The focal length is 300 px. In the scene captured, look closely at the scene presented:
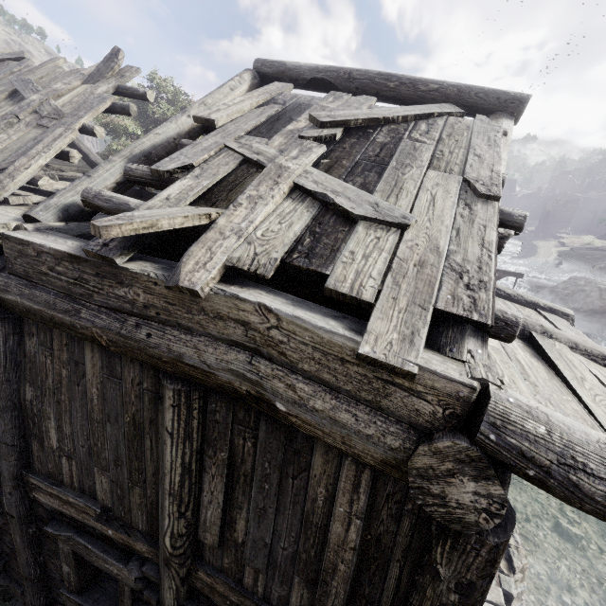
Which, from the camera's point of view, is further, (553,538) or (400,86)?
(553,538)

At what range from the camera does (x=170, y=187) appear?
311 centimetres

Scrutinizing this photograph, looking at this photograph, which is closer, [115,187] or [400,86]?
[115,187]

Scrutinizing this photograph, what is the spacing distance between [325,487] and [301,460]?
10.4 inches

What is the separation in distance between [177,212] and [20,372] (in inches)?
106

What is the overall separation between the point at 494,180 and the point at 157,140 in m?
4.54

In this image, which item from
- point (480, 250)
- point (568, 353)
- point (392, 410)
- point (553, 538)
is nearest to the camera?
point (392, 410)

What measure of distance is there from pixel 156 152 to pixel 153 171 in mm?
1471

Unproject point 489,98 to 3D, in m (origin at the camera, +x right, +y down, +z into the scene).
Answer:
(2.95, -3.25, 4.80)

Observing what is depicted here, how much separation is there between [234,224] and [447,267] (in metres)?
1.81

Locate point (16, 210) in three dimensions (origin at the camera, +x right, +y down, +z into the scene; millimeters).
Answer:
(-4221, -1360, 4465)

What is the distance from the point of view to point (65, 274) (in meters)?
2.74

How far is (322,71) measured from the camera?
18.7 ft

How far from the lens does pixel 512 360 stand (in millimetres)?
2783

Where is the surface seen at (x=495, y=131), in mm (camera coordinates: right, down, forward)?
(2636, -2351, 4145)

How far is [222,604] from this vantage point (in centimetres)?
310

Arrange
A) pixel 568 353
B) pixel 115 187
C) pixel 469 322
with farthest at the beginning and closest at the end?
pixel 115 187
pixel 568 353
pixel 469 322

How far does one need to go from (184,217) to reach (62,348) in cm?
195

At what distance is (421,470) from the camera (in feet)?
6.11

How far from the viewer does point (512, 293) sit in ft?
17.9

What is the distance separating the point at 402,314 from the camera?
6.82 feet

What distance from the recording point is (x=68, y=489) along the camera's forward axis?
360cm

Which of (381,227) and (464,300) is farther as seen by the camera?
(381,227)
